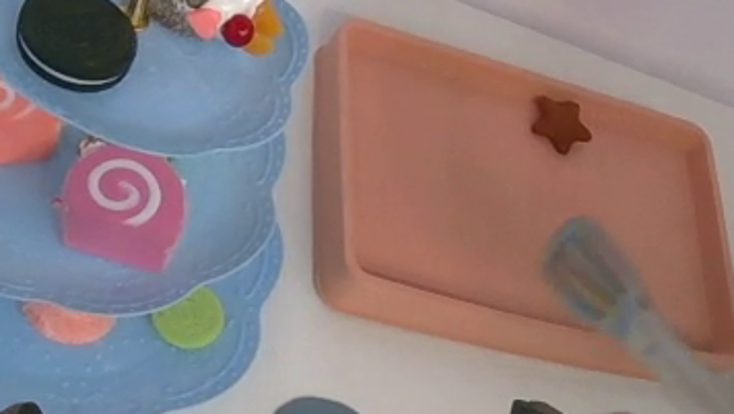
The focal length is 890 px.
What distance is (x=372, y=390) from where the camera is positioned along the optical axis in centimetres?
57.2

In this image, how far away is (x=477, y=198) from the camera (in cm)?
67.4

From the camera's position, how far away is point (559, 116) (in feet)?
2.43

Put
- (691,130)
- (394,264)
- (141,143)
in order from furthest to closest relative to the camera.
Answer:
(691,130)
(394,264)
(141,143)

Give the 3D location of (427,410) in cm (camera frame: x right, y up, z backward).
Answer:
(4.0, -13.6, -58.3)

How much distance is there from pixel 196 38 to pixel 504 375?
35.0 cm

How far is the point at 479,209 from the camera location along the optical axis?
2.198 ft

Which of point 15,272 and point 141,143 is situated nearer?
point 141,143

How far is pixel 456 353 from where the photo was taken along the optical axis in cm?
61.5

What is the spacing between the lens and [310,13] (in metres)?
0.72

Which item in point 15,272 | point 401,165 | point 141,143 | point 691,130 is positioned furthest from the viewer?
point 691,130

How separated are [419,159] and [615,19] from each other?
0.866ft

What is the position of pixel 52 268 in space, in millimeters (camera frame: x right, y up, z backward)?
(-147, -29, -402)

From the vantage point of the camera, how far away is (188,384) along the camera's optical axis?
50.7 cm

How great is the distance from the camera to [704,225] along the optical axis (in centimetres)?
75.3

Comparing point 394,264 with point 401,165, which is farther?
point 401,165

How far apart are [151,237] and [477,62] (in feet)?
1.25

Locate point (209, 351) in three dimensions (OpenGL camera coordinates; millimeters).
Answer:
(-96, -88, -527)

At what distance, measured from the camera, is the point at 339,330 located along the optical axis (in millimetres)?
584

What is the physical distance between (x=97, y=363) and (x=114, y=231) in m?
0.13

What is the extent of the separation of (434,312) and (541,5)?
34.0cm

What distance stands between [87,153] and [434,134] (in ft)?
1.08
